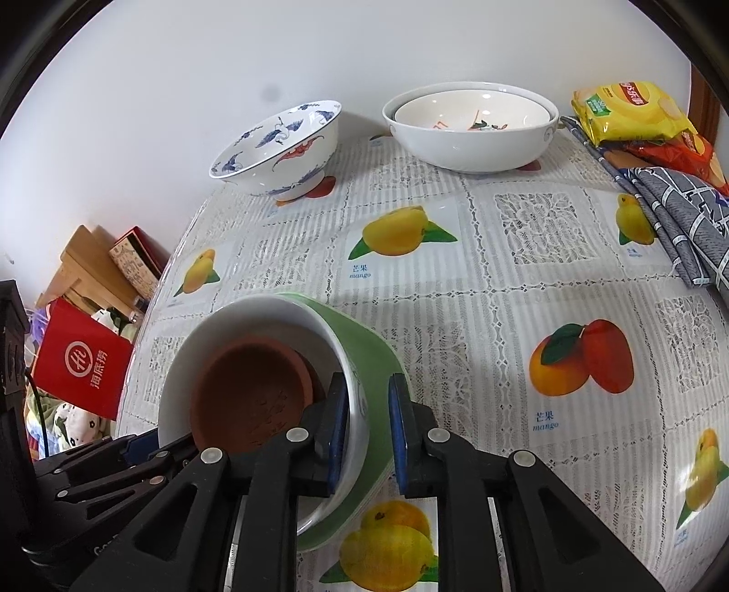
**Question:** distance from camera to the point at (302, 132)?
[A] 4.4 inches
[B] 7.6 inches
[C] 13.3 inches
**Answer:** [C]

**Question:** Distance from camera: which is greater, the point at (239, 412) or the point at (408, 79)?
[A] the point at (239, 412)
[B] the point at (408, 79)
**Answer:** [B]

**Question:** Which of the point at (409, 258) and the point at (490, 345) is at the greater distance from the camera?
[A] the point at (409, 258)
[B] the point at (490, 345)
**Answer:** [A]

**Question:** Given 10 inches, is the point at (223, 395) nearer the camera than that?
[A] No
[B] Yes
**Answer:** [B]

